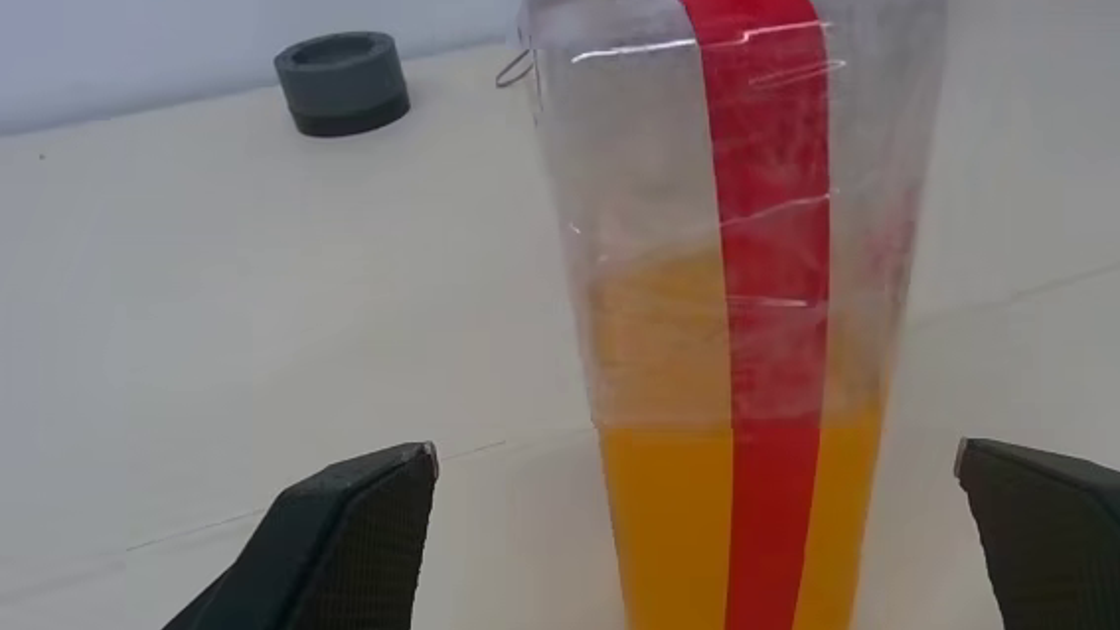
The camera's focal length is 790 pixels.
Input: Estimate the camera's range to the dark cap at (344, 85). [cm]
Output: 39.1 cm
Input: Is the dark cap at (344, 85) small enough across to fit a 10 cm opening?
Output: Yes
